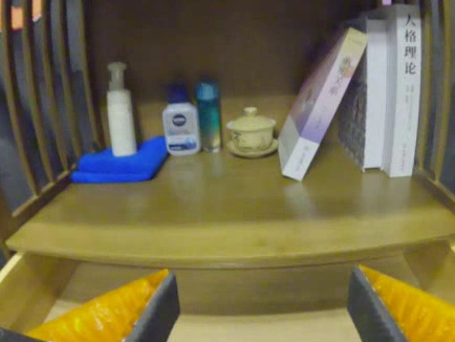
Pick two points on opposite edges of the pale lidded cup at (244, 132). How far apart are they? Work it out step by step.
Real size ≈ 8.5 cm
Opposite edges: (224, 132), (276, 132)
Size in pixels = 276 - 224 = 52 px
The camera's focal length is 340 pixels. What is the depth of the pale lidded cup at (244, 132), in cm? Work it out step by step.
Depth = focal length × real size / size in pixels = 340 × 8.5 / 52 = 55.6 cm
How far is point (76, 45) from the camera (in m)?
0.513
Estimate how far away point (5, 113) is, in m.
0.864
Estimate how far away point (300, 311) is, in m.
0.360
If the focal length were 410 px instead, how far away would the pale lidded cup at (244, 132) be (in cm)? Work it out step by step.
Depth = focal length × real size / size in pixels = 410 × 8.5 / 52 = 67.0 cm
